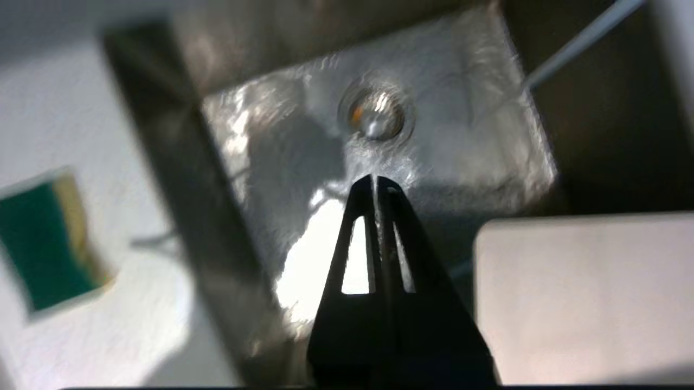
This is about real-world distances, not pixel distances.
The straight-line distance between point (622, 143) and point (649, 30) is 0.116 metres.
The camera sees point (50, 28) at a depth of 0.264 metres.
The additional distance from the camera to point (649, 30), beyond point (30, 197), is 0.058 metres.
